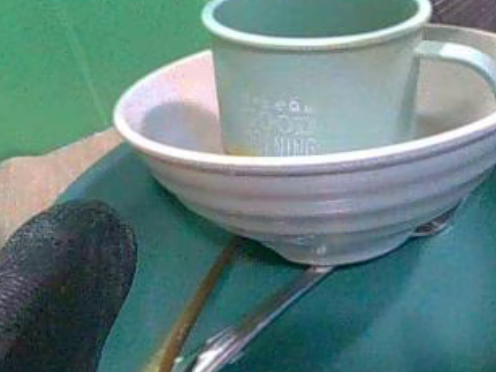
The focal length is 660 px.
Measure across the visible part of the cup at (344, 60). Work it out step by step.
True span ≈ 8.4 cm
Edges: (215, 80), (454, 43)
Span in pixels = √((454 − 215)² + (80 − 43)²) = 242 px
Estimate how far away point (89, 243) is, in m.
0.082
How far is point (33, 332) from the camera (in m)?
0.068
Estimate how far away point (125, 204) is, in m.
0.291
